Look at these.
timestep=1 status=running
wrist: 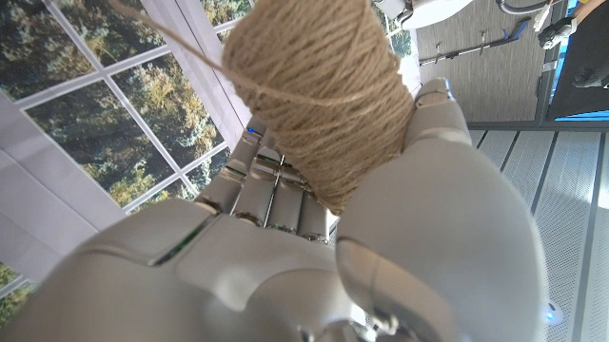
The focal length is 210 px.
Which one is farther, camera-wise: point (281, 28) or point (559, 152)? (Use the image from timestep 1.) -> Point (559, 152).
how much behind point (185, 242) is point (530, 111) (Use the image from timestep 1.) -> 156.9 cm.
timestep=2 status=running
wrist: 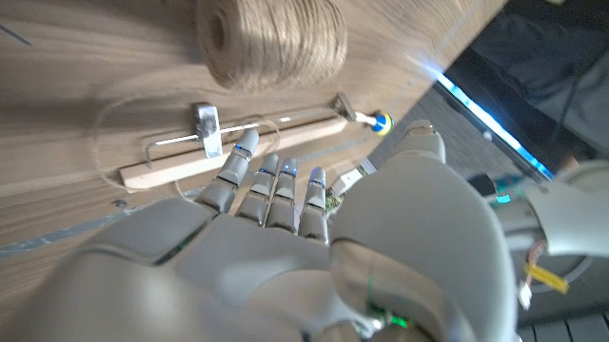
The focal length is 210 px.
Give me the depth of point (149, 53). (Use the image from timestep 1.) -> 39.8 cm.
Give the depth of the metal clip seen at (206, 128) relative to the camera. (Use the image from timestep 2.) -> 22.1 cm.
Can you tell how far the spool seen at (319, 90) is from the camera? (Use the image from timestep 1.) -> 7.3 cm.
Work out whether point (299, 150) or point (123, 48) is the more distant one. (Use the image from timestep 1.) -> Point (123, 48).
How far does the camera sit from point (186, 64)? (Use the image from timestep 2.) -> 17.4 cm.
